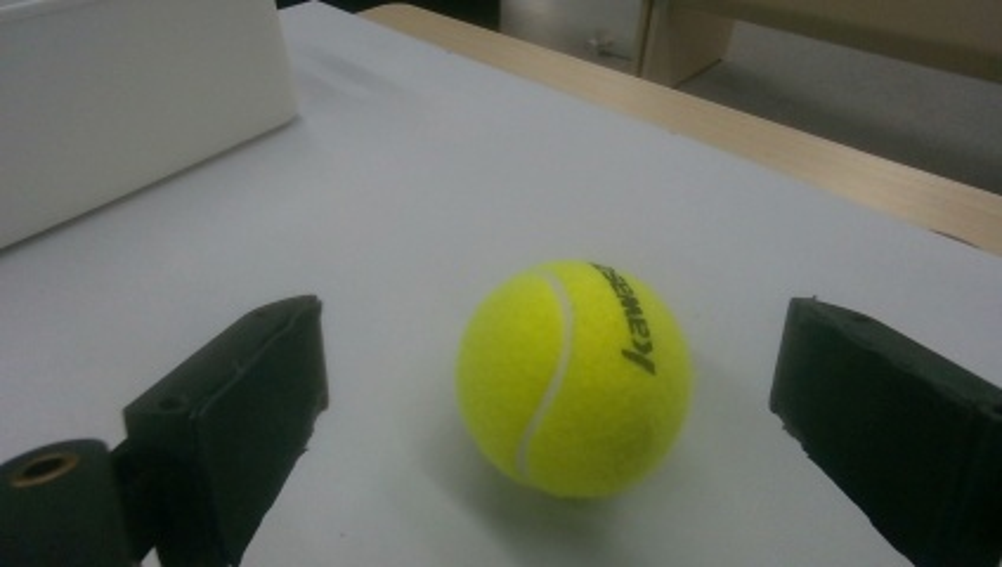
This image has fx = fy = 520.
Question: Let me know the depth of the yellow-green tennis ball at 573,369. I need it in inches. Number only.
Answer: 5

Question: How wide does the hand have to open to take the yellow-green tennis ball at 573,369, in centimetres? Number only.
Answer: 6

